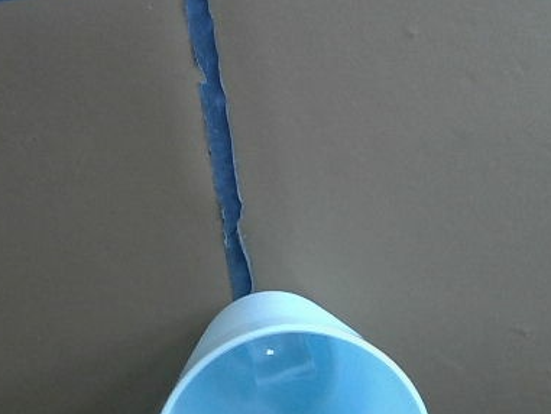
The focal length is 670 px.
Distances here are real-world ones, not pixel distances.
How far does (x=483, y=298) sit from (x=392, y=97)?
0.287ft

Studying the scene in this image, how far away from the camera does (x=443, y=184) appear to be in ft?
0.86

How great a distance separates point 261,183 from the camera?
0.26 metres

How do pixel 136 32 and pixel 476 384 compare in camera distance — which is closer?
pixel 136 32

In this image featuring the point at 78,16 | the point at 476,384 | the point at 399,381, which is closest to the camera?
the point at 399,381

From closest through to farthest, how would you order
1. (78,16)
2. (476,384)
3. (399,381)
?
(399,381), (78,16), (476,384)

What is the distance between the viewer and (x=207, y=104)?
0.25m

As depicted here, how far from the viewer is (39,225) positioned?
0.25m

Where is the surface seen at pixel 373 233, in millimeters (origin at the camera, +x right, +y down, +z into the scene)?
(38, 10, 263)

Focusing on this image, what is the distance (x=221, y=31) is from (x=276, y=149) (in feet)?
0.16

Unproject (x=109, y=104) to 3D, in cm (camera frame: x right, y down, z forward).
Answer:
(-6.3, -3.9, 25.0)

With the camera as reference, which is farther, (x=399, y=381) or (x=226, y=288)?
(x=226, y=288)

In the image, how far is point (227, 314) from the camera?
238 mm

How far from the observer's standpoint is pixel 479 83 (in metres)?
0.26

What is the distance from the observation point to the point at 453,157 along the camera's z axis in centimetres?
26.1

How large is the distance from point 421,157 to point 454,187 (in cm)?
1.8

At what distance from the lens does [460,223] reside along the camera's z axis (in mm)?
264

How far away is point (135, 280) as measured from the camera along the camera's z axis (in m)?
0.26

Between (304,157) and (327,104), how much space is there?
0.02m

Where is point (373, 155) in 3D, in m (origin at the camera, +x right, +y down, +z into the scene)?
(0.038, -0.020, 0.259)

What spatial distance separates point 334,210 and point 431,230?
0.04m

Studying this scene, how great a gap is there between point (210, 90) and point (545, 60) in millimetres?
130
